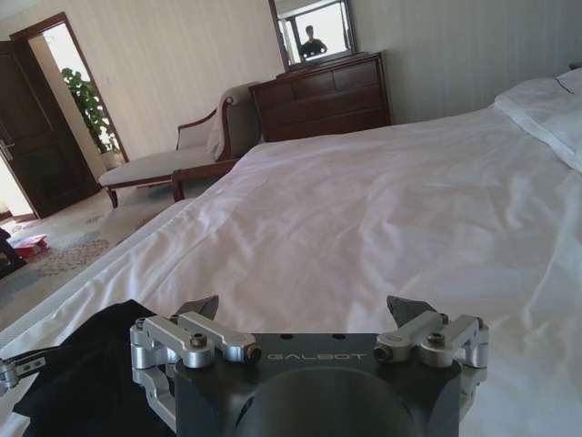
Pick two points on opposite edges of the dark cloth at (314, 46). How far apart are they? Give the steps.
Real span ≈ 22.2 cm
Opposite edges: (300, 51), (324, 44)
Span in the image = √((324 − 300)² + (51 − 44)²) = 25 px
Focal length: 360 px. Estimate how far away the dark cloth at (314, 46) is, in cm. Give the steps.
Distance = focal length × real span / span in the image = 360 × 22.2 / 25 = 319.7 cm
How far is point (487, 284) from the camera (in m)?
0.50
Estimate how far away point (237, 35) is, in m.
3.41
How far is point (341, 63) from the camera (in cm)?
282.7
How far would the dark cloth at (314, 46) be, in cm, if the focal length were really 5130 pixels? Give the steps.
Distance = focal length × real span / span in the image = 5130 × 22.2 / 25 = 4555.4 cm
